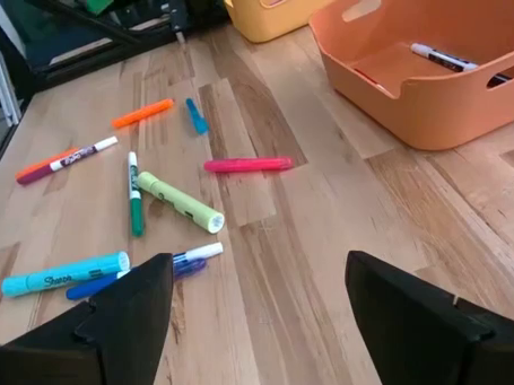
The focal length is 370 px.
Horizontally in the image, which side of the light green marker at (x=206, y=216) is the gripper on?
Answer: right
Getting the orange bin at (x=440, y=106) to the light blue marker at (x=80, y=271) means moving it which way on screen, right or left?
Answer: left
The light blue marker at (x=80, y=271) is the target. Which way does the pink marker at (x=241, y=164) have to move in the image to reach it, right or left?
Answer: left
